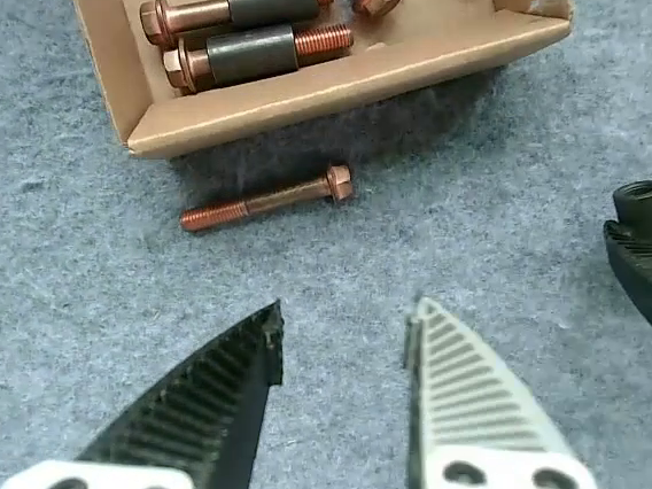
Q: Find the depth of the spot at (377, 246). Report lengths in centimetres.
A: Around 22.2 centimetres.
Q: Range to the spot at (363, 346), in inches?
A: 9.0 inches.
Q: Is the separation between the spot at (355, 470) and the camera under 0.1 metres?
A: no
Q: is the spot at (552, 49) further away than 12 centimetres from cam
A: yes
